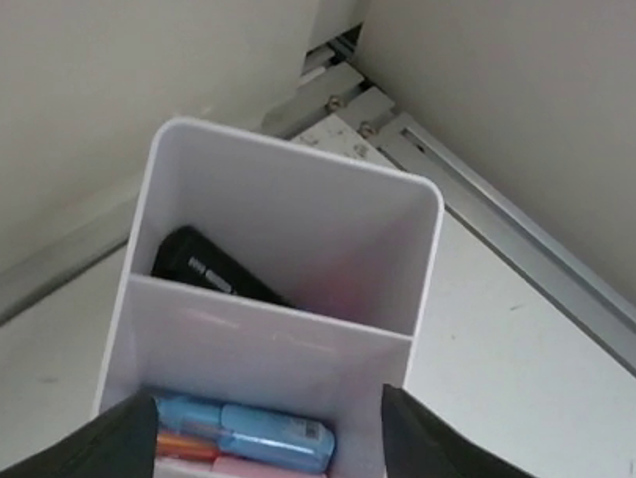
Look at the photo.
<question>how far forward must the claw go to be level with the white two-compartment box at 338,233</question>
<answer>approx. 9.5cm</answer>
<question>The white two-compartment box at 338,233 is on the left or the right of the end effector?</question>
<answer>right</answer>
